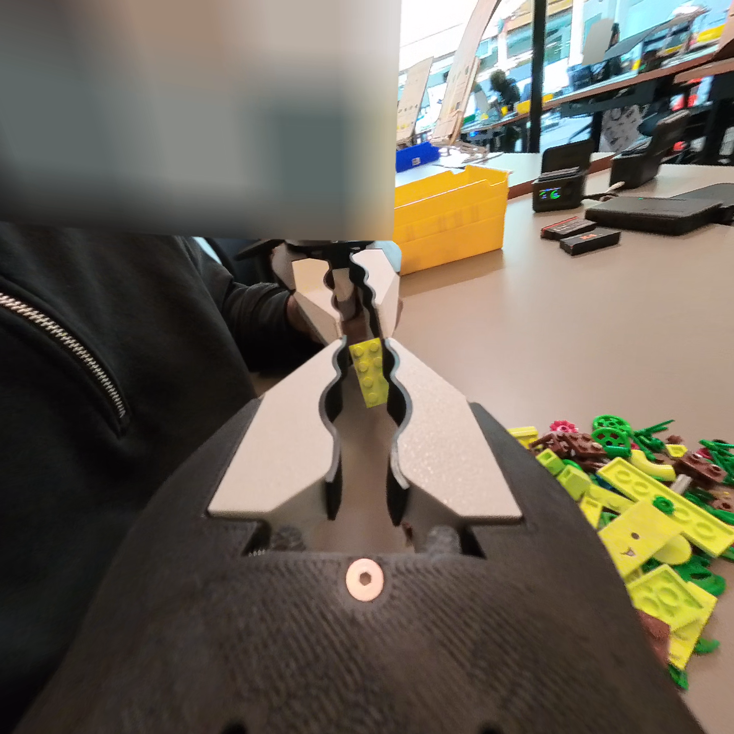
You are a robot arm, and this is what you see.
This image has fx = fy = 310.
sensor-to-yellow bin at (x=449, y=218) distance: 440 mm.
the surface at (x=652, y=711) depth estimate: 40 mm.
the lime brick at (x=369, y=373) distance to camera: 153 mm.
measured depth of the surface at (x=419, y=528): 74 mm.
